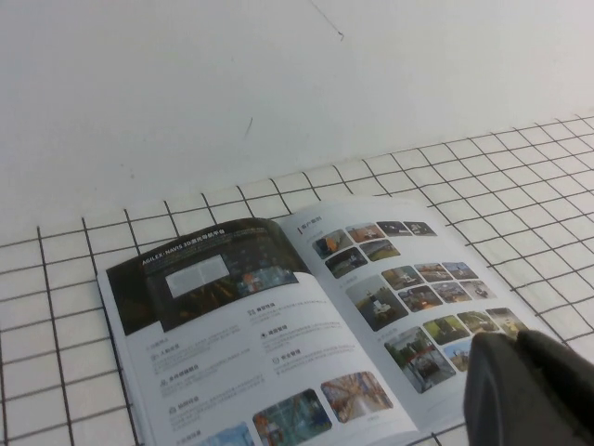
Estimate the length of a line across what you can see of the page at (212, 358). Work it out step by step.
Physical size ≈ 20.9 cm
Edges: (128, 384), (341, 319)
Apparent size = sqrt((341 - 128)^2 + (384 - 319)^2) = 223 px
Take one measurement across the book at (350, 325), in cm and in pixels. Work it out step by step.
Physical size ≈ 42.7 cm
Edges: (123, 374), (509, 291)
Apparent size = sqrt((509 - 123)^2 + (374 - 291)^2) = 395 px
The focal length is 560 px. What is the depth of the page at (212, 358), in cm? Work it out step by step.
Distance = focal length * physical size / apparent size = 560 * 20.9 / 223 = 52.5 cm
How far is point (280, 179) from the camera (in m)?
0.766
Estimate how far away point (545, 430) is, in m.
0.076
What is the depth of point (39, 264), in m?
0.606
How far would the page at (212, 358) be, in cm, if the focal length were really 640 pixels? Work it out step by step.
Distance = focal length * physical size / apparent size = 640 * 20.9 / 223 = 60.0 cm
